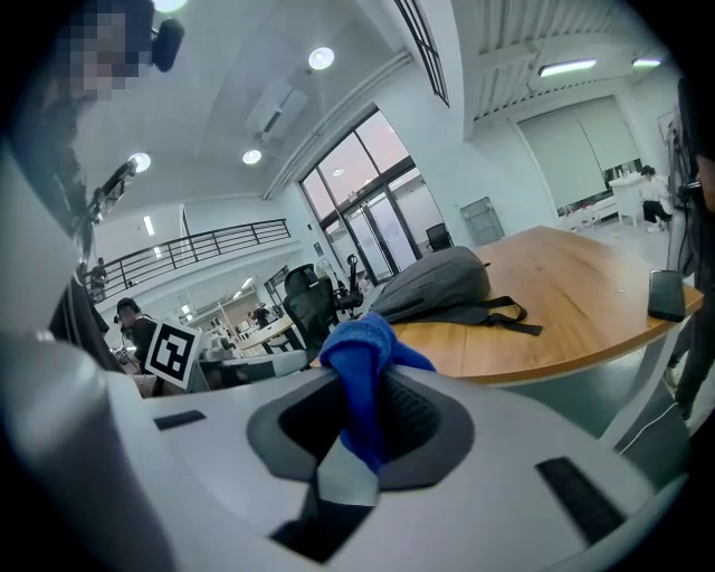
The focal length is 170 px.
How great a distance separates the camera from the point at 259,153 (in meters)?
3.72

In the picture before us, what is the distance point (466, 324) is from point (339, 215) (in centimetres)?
526.4

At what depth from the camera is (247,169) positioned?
445.0 centimetres

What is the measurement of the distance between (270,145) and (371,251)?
4583mm

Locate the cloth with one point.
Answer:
(360,363)

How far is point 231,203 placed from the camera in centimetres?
465.5

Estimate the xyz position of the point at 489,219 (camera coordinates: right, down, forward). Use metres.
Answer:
(2.639, -1.229, 2.774)

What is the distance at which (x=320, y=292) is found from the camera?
1.33m

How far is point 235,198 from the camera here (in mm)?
4765

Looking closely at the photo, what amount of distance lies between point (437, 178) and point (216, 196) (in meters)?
6.29

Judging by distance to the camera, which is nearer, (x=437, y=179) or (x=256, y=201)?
(x=437, y=179)

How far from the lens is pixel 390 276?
4.95 metres

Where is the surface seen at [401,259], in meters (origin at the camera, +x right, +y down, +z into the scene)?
(1.211, -0.588, 4.605)

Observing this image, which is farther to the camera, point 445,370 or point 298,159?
point 298,159

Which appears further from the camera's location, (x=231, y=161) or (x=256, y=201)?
(x=256, y=201)

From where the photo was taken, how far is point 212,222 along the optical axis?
4077 mm

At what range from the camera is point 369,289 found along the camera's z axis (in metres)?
5.03

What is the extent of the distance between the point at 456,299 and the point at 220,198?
22.223ft
